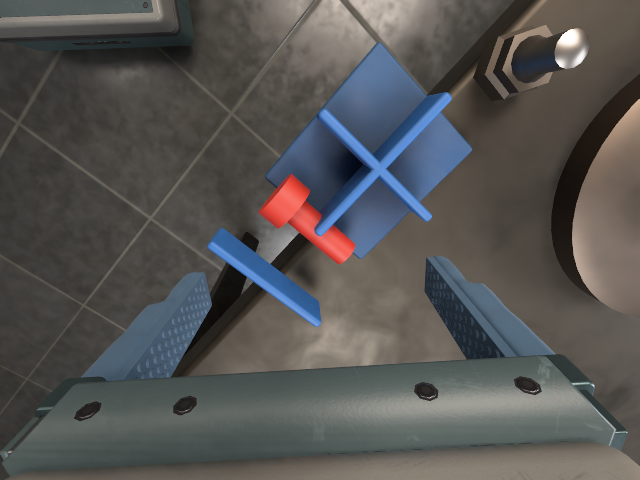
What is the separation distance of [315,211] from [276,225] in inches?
1.35

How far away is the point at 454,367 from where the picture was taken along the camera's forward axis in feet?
0.233

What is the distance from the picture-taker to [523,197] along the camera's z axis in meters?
0.301

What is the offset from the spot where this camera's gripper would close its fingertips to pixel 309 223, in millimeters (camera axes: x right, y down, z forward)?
(-7, -35, 94)

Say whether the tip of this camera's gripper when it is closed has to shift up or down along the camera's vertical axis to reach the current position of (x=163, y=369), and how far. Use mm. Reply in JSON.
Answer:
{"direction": "down", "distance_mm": 26}

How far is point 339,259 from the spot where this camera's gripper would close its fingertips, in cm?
11.0

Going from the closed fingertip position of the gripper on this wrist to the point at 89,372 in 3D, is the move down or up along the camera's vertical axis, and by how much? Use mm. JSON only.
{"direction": "down", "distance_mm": 19}

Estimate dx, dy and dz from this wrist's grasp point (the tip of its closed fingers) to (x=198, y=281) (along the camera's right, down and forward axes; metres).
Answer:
(-0.056, -0.002, -0.011)

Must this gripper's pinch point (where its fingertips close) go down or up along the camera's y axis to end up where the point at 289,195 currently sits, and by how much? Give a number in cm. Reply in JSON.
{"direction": "up", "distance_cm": 5.5}

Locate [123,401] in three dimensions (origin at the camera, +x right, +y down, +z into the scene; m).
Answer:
(-0.043, 0.035, 0.069)

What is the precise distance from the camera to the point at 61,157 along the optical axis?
3.255 ft

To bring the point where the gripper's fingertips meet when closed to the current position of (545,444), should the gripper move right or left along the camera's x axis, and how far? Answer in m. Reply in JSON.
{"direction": "right", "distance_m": 0.041}

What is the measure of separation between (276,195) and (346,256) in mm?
79

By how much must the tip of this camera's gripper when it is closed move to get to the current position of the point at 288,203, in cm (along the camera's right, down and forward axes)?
(-2.2, -4.9, 7.9)

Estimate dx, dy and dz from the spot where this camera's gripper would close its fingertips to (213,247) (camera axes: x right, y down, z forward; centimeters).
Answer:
(-8.2, -1.5, 8.8)

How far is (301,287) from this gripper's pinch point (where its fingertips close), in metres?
0.162

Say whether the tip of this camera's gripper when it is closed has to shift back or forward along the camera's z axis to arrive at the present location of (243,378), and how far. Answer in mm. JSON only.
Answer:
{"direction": "back", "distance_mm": 90}

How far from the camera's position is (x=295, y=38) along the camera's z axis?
916 mm

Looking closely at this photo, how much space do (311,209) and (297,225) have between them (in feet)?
0.057

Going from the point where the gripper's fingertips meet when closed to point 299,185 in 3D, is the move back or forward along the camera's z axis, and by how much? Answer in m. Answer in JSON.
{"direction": "forward", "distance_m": 0.086}
